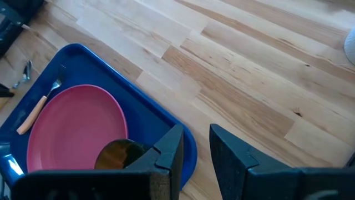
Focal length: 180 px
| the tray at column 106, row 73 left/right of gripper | left |
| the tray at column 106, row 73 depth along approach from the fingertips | 33.7 cm |
